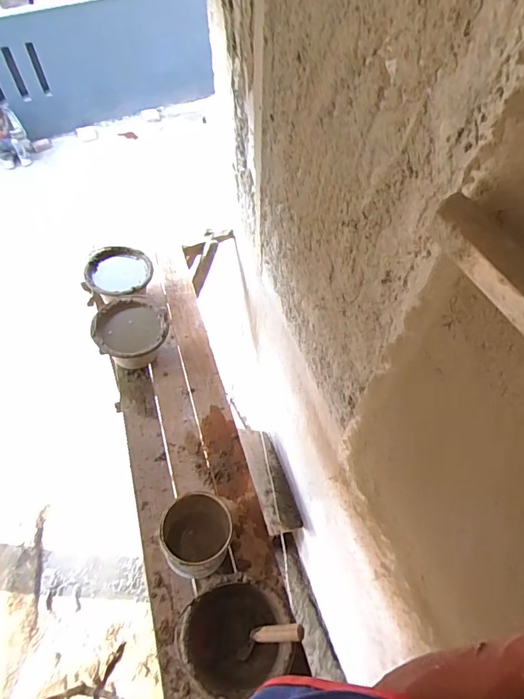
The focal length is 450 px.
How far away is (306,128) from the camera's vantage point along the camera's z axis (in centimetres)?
107.5

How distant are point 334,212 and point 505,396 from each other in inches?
23.18

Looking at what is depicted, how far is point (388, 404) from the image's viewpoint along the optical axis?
1.045 m

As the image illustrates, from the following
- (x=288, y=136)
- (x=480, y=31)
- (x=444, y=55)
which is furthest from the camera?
(x=288, y=136)

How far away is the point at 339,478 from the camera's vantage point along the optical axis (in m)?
1.586

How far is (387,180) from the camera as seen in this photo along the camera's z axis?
0.801 meters

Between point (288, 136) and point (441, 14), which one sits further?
point (288, 136)

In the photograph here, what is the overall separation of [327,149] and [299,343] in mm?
741

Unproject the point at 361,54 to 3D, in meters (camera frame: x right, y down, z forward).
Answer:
(0.173, -0.514, 0.777)

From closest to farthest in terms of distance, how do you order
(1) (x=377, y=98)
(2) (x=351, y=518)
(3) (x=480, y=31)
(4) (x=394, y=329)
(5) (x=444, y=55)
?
1. (3) (x=480, y=31)
2. (5) (x=444, y=55)
3. (1) (x=377, y=98)
4. (4) (x=394, y=329)
5. (2) (x=351, y=518)

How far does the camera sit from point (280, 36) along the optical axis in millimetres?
1056

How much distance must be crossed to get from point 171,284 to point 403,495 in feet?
3.984

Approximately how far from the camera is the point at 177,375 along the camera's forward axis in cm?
162.6

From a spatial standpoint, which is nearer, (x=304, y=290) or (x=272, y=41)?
(x=272, y=41)

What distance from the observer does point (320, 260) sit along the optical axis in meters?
1.222

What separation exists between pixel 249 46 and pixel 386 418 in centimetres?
111.5

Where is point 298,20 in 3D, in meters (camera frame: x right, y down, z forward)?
(0.078, -0.707, 0.959)

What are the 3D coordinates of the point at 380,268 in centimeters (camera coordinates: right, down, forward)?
(24.4, -16.6, 91.9)

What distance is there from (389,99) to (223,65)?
1.089 metres

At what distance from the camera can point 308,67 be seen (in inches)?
38.52

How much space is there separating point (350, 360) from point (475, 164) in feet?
2.304

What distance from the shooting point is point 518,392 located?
0.624 meters
